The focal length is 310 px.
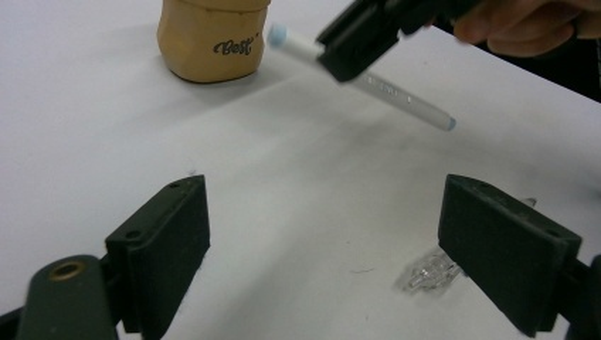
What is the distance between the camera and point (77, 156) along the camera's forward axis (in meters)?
0.171

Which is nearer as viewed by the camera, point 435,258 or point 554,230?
point 554,230

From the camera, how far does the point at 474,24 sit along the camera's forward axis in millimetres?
162

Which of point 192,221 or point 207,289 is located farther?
point 207,289

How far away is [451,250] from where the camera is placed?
3.75 inches

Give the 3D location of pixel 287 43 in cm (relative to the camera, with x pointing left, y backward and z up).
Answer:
(0.6, -16.4, 6.8)

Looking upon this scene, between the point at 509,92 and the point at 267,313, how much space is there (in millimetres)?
403

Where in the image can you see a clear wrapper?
(428, 271)

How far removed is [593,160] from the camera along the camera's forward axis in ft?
1.016

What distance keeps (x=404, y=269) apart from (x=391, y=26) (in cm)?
12.8

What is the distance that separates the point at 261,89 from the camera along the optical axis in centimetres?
25.8

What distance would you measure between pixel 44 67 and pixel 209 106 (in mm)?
118

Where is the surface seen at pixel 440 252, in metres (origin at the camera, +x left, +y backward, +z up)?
(-0.084, -0.182, -0.050)

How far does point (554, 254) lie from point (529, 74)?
1.635ft

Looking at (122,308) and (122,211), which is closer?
(122,308)

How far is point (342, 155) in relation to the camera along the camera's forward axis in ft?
0.734

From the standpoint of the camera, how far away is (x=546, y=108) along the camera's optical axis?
0.375 metres

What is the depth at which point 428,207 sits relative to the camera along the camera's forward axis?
207 millimetres
